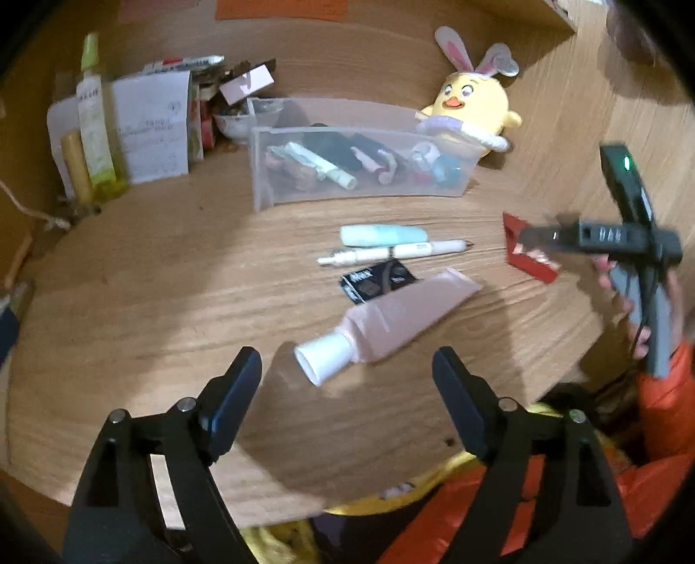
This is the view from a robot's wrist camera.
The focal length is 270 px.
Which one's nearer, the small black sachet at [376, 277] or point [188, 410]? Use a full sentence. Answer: Comparing how far the small black sachet at [376, 277] and point [188, 410] are from the camera, the nearer is point [188, 410].
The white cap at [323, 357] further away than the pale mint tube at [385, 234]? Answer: no
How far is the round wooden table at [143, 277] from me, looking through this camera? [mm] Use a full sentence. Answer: Relative to the camera, the round wooden table at [143, 277] sits at a depth of 158 millimeters.
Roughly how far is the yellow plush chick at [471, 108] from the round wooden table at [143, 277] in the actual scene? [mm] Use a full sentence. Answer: Between the yellow plush chick at [471, 108] and the round wooden table at [143, 277], the distance is 496 millimeters.
